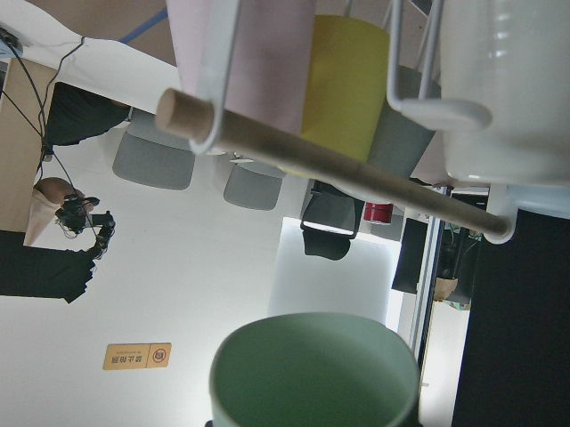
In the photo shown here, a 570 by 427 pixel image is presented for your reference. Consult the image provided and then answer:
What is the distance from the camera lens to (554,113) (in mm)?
155

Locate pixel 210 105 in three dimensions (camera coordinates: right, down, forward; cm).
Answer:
(-2.4, -3.5, 13.1)

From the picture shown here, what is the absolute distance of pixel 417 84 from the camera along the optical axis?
0.933 ft

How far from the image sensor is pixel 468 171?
18.0 centimetres

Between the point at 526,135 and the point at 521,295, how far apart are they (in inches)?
35.66

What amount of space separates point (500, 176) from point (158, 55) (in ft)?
1.55

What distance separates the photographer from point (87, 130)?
1.30m

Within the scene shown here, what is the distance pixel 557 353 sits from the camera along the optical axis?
2.848 feet

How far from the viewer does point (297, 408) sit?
0.525 ft

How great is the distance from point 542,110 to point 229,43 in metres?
0.12

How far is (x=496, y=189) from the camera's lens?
263 millimetres

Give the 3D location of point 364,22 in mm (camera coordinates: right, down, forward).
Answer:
(43, -106, 226)

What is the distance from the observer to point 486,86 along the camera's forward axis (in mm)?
167

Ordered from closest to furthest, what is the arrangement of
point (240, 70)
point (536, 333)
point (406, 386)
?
1. point (406, 386)
2. point (240, 70)
3. point (536, 333)

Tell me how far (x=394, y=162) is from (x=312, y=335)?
15.7 centimetres

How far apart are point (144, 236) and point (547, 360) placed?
2160 millimetres

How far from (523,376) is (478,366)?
0.300 ft

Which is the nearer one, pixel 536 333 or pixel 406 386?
pixel 406 386

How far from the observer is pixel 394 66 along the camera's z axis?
127 mm

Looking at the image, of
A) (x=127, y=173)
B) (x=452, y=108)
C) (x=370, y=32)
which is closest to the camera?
(x=452, y=108)

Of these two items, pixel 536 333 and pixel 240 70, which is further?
pixel 536 333

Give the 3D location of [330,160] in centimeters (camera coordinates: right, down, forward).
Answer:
(1.8, -2.2, 16.4)

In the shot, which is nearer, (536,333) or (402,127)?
(402,127)
